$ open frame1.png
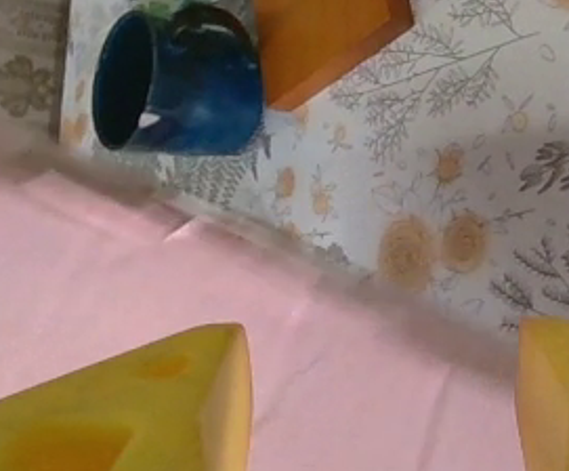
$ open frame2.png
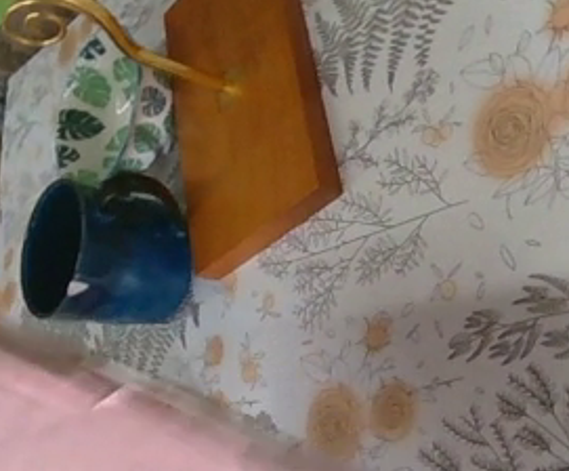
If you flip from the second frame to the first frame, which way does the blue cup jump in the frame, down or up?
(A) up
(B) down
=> A
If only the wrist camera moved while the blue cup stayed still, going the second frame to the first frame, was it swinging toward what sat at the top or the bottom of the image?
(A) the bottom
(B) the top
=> A
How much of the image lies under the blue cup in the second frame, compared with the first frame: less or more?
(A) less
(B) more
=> A
